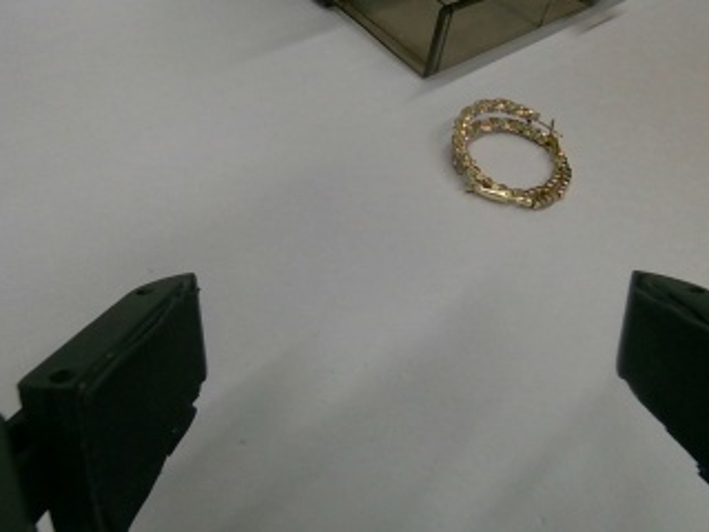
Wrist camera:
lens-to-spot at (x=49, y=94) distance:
0.184 meters
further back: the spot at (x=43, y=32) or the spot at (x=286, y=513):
the spot at (x=43, y=32)
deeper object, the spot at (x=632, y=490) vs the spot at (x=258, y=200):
the spot at (x=258, y=200)
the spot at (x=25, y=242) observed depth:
0.145 meters
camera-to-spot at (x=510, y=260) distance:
0.154 meters
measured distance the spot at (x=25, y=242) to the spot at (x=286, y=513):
0.111 meters
